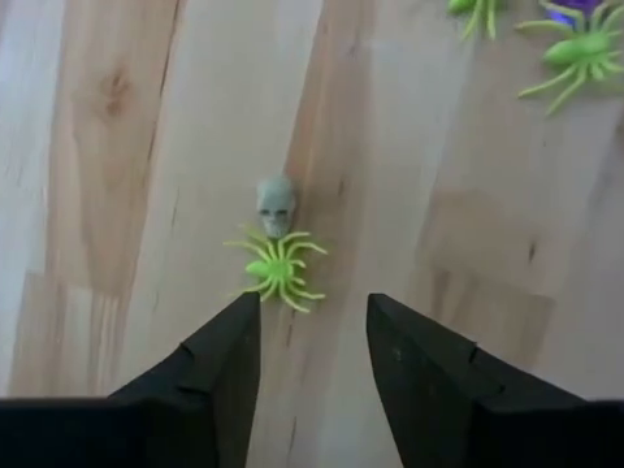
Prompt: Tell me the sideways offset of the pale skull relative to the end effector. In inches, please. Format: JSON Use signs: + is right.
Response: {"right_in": -0.4}

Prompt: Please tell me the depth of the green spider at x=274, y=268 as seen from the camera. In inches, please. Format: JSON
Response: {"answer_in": 5.4}

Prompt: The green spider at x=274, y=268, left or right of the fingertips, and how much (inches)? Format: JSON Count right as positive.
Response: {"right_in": -0.4}

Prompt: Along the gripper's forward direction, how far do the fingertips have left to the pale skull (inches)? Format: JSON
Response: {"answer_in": 1.3}

